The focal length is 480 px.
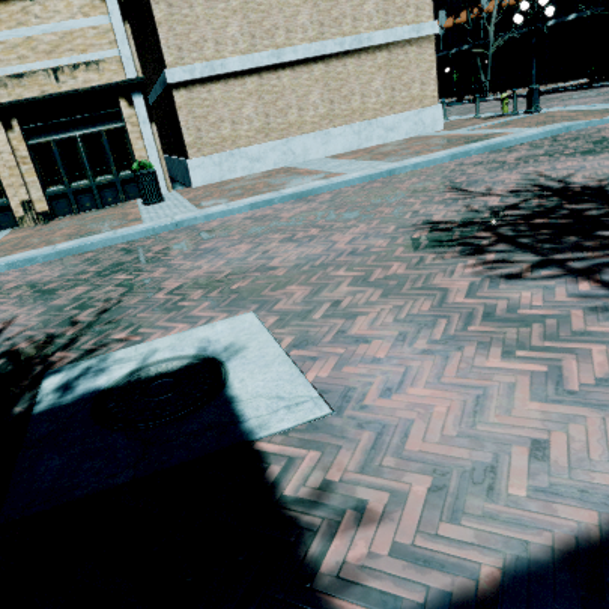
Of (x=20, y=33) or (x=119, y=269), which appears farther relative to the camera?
(x=20, y=33)

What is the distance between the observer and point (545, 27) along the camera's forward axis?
3283 cm

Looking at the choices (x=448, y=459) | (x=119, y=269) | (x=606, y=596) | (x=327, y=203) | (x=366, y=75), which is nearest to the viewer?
(x=606, y=596)

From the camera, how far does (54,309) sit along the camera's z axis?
6161 millimetres

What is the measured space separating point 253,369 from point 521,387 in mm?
1868

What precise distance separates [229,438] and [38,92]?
14.2 meters

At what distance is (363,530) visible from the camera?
2.22m

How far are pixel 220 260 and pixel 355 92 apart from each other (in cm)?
1195

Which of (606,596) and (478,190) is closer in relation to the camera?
(606,596)

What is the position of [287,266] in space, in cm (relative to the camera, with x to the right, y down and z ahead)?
(-23, -48, 614)

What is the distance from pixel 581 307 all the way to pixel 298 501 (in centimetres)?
278

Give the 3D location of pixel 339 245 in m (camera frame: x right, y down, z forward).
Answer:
(0.45, -0.80, 6.63)

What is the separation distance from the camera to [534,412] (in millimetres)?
2815

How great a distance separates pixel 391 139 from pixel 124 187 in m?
9.39

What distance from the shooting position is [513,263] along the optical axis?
4967 millimetres

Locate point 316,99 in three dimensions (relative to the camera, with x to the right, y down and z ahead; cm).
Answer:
(35, -681, 1613)

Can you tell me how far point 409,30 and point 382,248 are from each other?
13536 mm

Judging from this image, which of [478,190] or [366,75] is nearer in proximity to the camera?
[478,190]

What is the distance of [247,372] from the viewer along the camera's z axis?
374 cm

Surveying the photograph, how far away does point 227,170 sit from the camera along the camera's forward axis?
15.7 m

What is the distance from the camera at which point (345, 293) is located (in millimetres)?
4958

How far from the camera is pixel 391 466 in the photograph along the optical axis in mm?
2573

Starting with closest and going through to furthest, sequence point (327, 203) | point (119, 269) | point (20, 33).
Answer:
point (119, 269) → point (327, 203) → point (20, 33)
